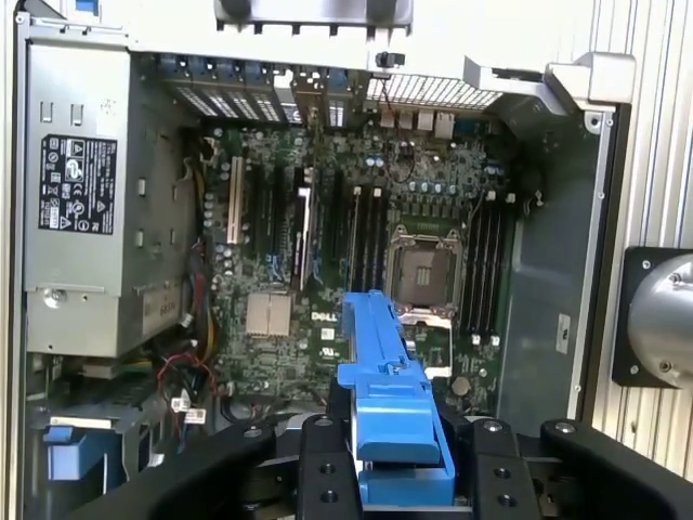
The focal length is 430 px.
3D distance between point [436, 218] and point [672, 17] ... 0.337 metres.
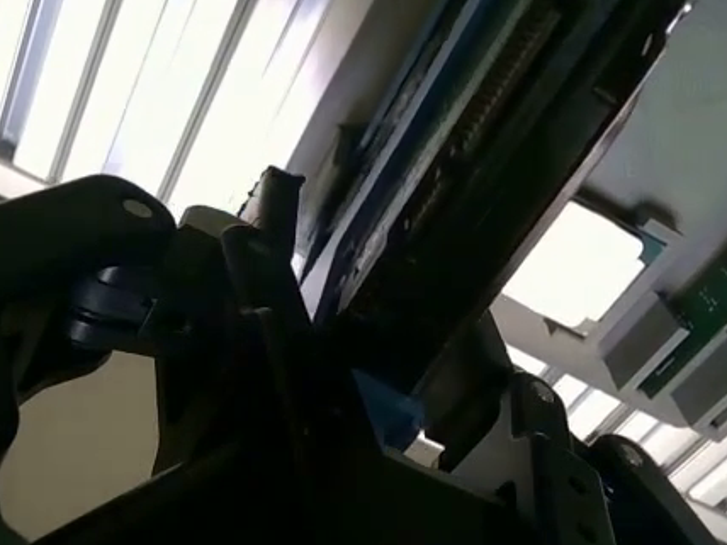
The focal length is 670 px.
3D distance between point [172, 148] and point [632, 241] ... 0.170 metres.
